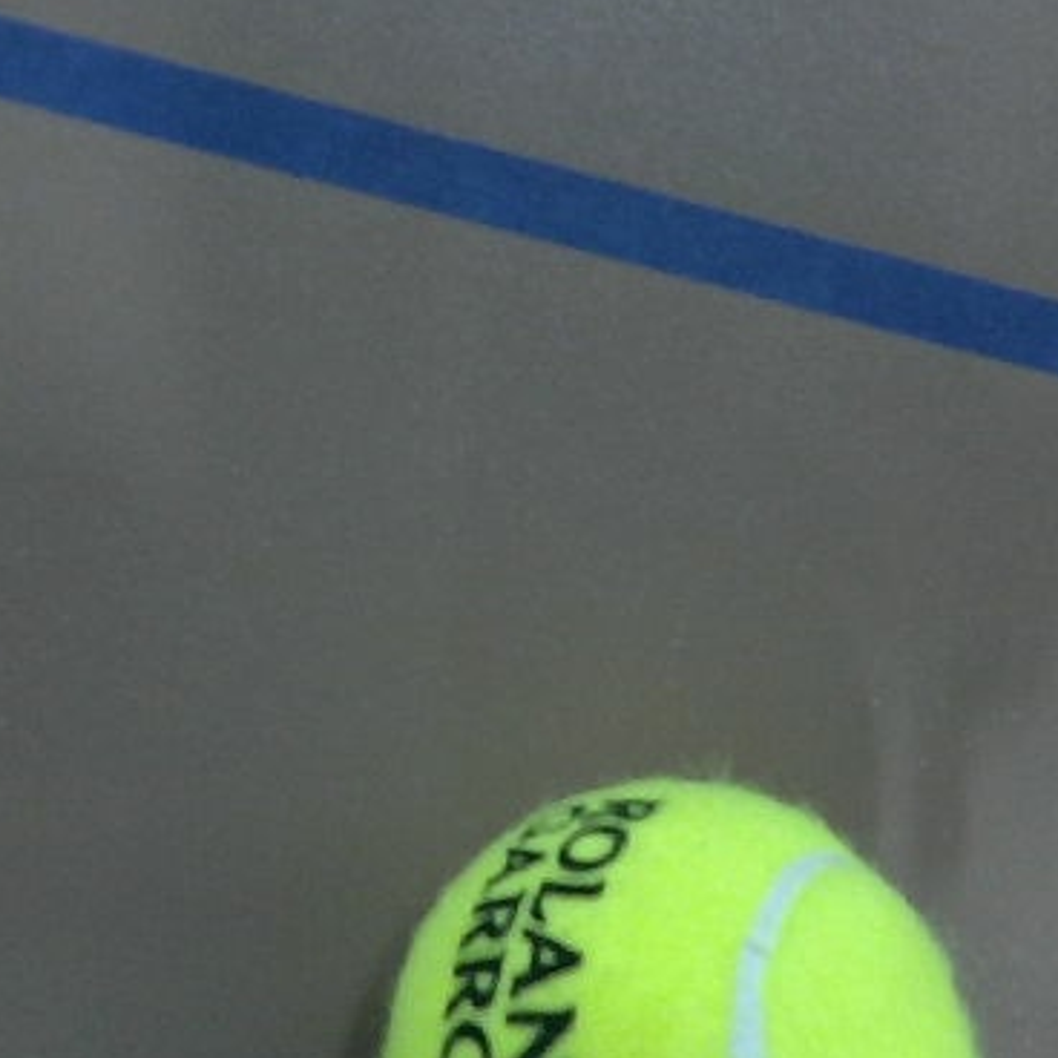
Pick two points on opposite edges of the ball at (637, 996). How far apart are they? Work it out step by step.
Real size ≈ 6.2 cm
Edges: (395, 996), (958, 996)
Apparent size = 958 − 395 = 563 px
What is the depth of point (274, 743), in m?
0.183
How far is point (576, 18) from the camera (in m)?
0.177
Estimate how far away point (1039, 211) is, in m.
0.185
